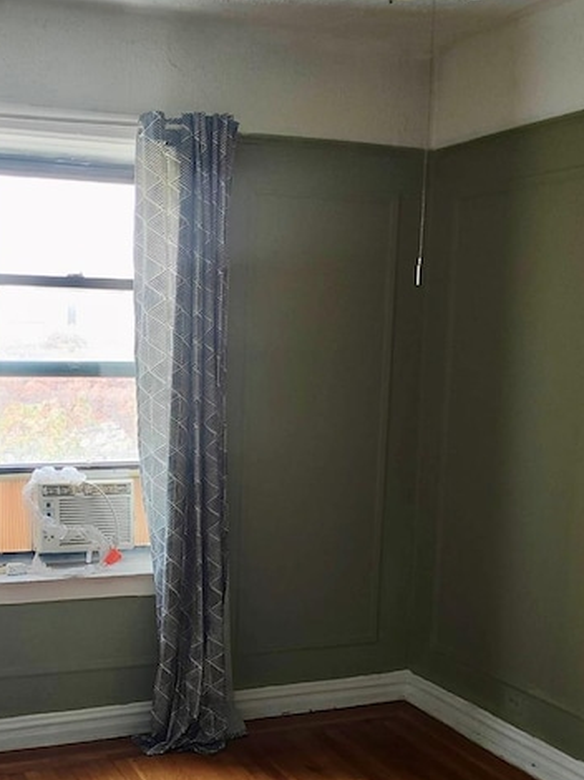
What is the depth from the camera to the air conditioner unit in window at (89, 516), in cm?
393.9
